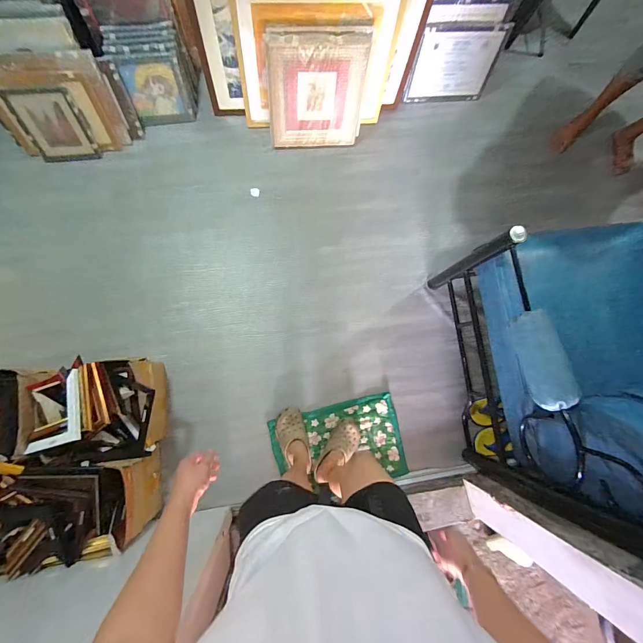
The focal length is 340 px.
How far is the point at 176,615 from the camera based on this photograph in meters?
0.387

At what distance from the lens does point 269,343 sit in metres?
1.394

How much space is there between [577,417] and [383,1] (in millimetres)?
1411

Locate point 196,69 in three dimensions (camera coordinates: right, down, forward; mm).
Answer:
(-533, -1074, 1461)

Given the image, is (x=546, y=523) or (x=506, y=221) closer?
(x=546, y=523)

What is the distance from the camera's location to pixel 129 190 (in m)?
1.495

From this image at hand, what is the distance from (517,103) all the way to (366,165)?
91.9 cm

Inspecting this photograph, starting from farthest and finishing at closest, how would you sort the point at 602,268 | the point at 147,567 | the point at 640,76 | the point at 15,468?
the point at 640,76
the point at 602,268
the point at 15,468
the point at 147,567

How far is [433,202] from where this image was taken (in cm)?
148.4

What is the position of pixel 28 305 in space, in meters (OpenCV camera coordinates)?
(-1.147, -0.062, 1.342)

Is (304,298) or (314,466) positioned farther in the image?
(304,298)

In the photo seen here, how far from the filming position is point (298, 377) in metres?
1.409

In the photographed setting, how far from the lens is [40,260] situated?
1367mm

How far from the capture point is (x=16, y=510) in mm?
963

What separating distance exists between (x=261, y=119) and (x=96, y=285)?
972 millimetres

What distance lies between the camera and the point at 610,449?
0.763 m

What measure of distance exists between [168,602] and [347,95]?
61.63 inches

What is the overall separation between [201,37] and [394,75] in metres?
0.751

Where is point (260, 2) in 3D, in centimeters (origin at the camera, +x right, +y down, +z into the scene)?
(-19.8, -103.6, 111.6)

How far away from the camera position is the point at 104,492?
1.005 meters

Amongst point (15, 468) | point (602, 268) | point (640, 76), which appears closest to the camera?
point (15, 468)

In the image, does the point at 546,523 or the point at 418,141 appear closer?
the point at 546,523

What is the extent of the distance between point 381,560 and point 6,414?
1129 mm
